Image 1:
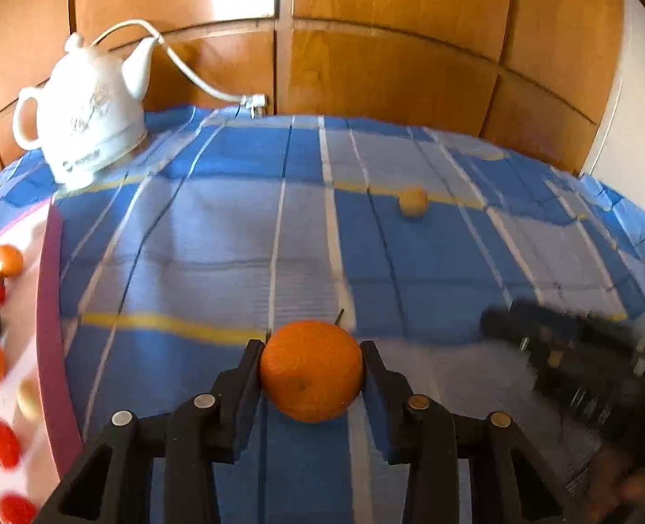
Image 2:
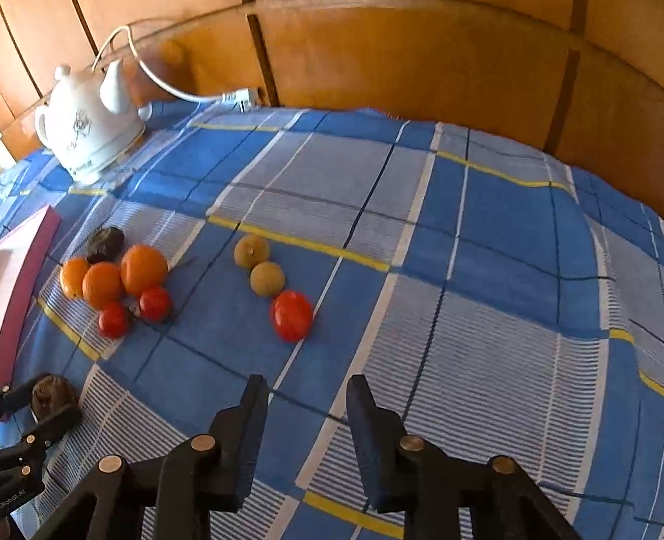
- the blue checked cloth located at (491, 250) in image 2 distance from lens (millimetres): 226
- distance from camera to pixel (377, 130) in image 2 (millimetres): 332
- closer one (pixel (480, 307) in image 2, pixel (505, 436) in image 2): pixel (505, 436) in image 2
